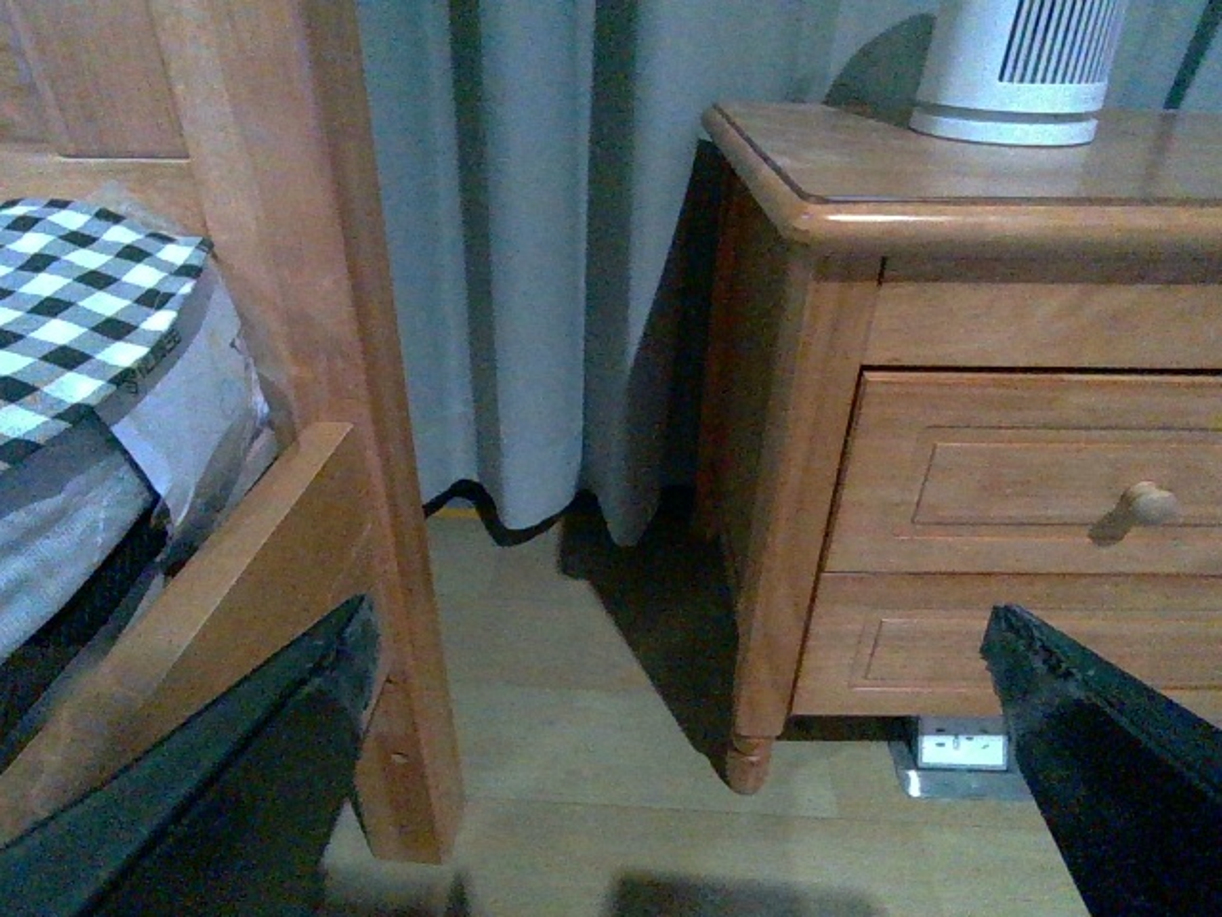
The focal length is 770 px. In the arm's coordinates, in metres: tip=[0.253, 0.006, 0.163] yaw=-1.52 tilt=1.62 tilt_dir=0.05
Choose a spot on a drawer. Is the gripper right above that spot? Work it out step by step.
Drawer: at (978, 472)
Going straight down, the gripper lands: below the picture
Error right in the picture ≈ 0.211 m
Error up in the picture ≈ 0.311 m
Picture right, in the arm's axes = (cos(yaw), sin(yaw)) = (cos(-1.52), sin(-1.52)) = (0.051, -0.999)
Picture up, in the arm's axes = (-sin(yaw), cos(yaw)) = (0.999, 0.051)
Move = error right × picture right + error up × picture up = 0.211 × (0.051, -0.999) + 0.311 × (0.999, 0.051) = (0.321, -0.195) m
Goal = tip + move = (0.253, 0.006) + (0.321, -0.195) = (0.574, -0.189) m
Distance to move = √(0.321² + (-0.195)²) = 0.376 m
Lined up (within 0.02 m)? 0.376 ≥ 0.02, so no
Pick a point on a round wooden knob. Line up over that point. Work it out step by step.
Round wooden knob: at (1152, 505)
Going straight down, the gripper lands: below the picture
Error right in the picture ≈ 0.307 m
Error up in the picture ≈ 0.294 m
Picture right, in the arm's axes = (cos(yaw), sin(yaw)) = (cos(-1.52), sin(-1.52)) = (0.051, -0.999)
Picture up, in the arm's axes = (-sin(yaw), cos(yaw)) = (0.999, 0.051)
Move = error right × picture right + error up × picture up = 0.307 × (0.051, -0.999) + 0.294 × (0.999, 0.051) = (0.309, -0.292) m
Goal = tip + move = (0.253, 0.006) + (0.309, -0.292) = (0.562, -0.286) m
Distance to move = √(0.309² + (-0.292)²) = 0.425 m
Lined up to begin with (within 0.02 m)? 0.425 ≥ 0.02, so no
